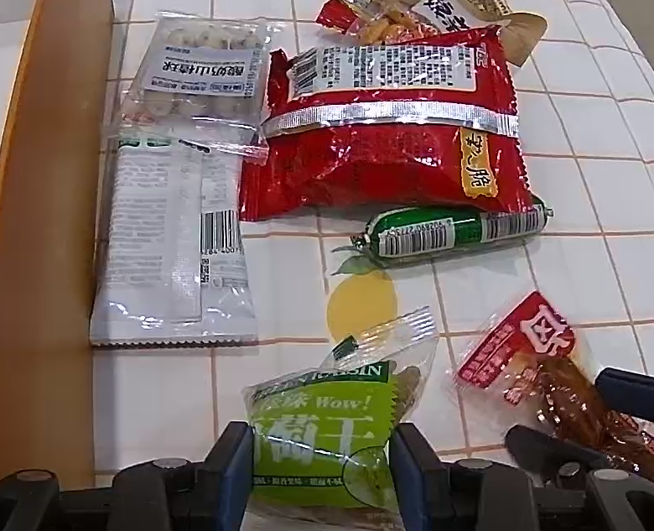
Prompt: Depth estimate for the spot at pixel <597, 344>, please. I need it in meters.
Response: 0.26 m

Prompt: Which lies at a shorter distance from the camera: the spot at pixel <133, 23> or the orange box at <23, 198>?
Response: the orange box at <23, 198>

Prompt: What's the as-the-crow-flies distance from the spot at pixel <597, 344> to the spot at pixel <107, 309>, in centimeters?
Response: 21 cm

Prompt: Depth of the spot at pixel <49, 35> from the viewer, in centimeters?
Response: 17 cm

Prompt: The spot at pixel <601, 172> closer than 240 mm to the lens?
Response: no

